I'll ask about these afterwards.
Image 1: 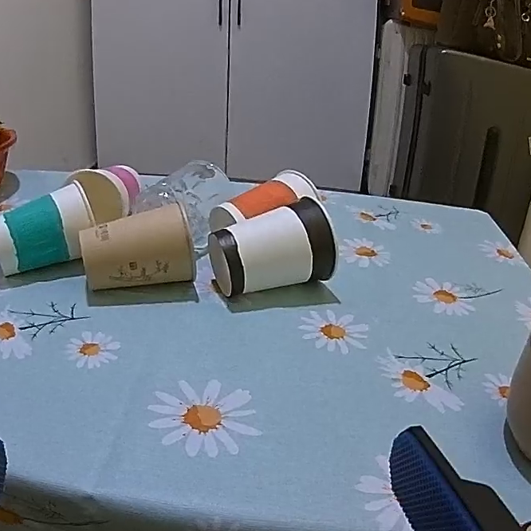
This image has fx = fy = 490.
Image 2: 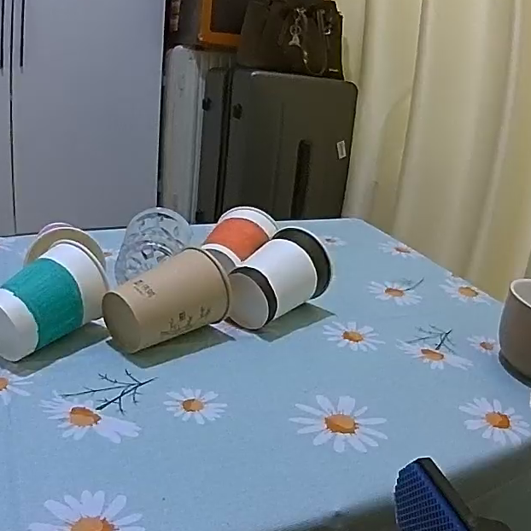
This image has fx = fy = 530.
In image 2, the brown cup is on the left.
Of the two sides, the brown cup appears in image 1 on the left.
